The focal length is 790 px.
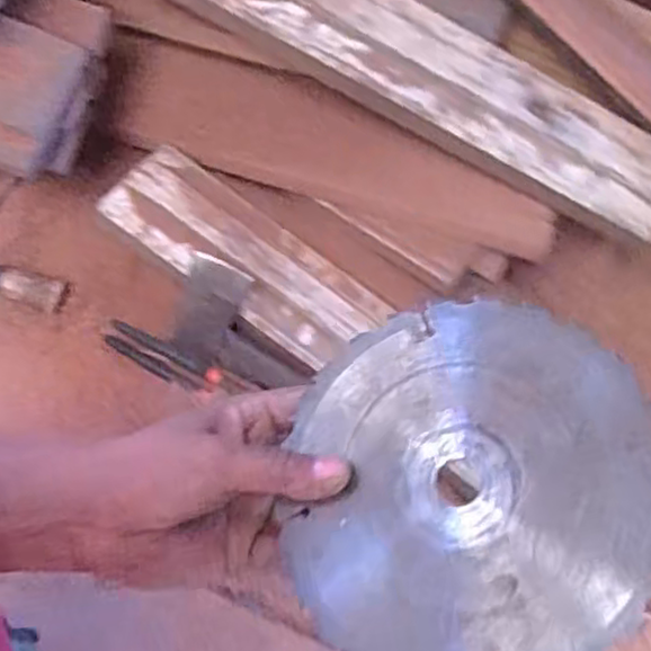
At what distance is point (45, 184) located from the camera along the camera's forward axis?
0.859m

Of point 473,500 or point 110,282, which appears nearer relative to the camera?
point 473,500

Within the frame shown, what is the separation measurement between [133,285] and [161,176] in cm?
12.9

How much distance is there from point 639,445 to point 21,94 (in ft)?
2.255

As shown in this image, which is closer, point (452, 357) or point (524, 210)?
point (452, 357)

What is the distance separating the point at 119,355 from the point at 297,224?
0.904ft

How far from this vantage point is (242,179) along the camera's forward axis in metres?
0.969

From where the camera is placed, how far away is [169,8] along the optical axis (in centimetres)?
86.9

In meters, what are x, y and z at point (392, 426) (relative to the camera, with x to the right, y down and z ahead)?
(0.030, 0.046, 0.366)

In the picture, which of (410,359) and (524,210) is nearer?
(410,359)

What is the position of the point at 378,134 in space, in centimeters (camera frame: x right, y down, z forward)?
(6.0, -21.3, 87.9)

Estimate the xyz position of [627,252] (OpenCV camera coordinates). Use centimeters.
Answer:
(39.5, -9.5, 104.6)

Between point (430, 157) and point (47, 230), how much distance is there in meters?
0.439

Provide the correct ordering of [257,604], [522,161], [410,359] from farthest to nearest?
1. [522,161]
2. [257,604]
3. [410,359]

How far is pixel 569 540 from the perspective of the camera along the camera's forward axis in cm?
32.2

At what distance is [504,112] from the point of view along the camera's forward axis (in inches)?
33.00

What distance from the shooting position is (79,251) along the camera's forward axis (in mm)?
898

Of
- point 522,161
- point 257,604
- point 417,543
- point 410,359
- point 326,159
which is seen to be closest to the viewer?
point 417,543

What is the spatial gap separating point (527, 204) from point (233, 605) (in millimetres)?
514

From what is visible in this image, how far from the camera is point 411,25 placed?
0.822 meters

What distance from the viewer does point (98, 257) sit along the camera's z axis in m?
0.898

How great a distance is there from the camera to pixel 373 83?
84.0 cm

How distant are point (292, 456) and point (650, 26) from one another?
0.939 m
